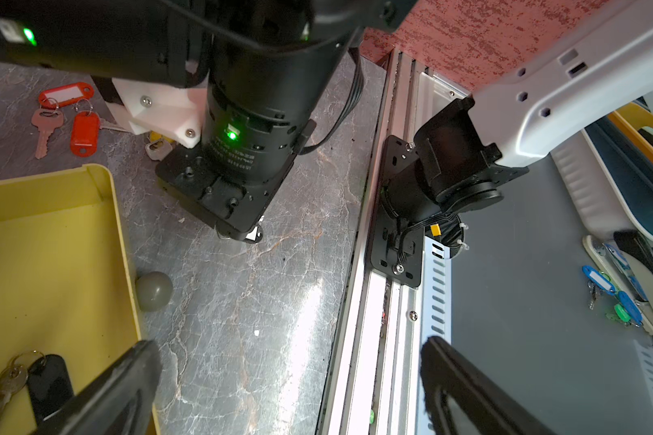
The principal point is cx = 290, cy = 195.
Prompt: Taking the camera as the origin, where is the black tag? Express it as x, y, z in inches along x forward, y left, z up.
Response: 7.7, 6.7, -5.0

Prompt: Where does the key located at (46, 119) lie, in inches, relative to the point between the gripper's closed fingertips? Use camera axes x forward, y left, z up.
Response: 6.9, 9.4, 4.8

